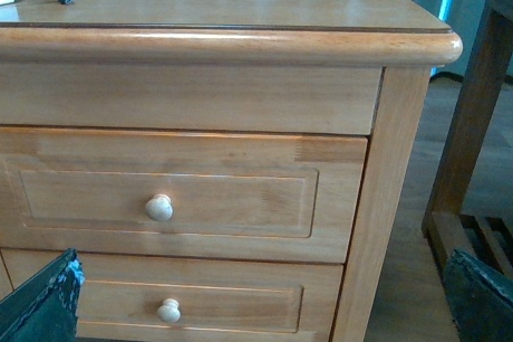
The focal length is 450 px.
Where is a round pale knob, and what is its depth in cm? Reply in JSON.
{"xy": [158, 208], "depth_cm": 41.0}
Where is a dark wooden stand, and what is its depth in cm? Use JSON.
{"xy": [485, 76], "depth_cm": 69.3}
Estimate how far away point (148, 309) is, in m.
0.517
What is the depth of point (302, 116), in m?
0.372
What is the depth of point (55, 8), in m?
0.389
